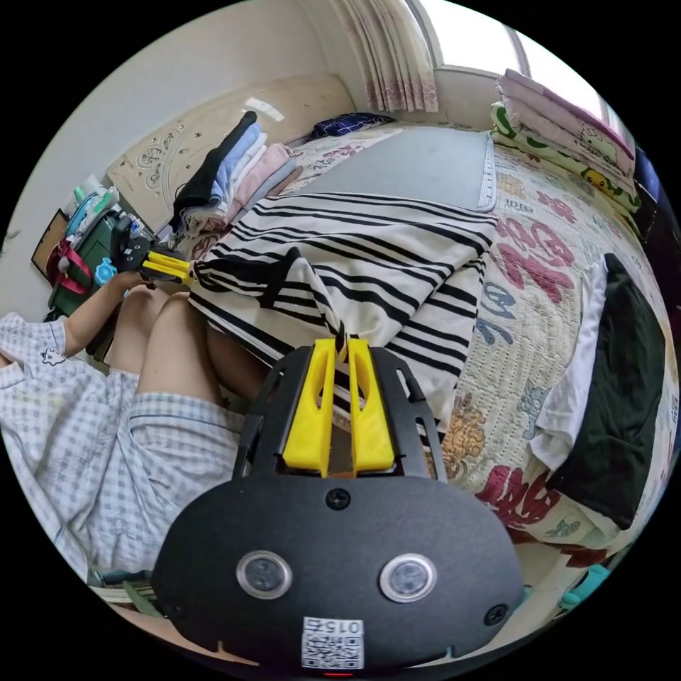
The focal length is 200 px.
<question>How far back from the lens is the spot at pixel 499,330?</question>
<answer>0.249 m</answer>
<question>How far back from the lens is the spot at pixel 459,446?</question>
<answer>0.219 m</answer>
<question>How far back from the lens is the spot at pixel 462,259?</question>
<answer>0.261 m</answer>
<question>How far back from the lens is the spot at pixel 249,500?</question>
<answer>0.043 m</answer>
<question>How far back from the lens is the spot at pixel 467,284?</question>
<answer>0.262 m</answer>
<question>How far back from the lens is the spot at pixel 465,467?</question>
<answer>0.208 m</answer>
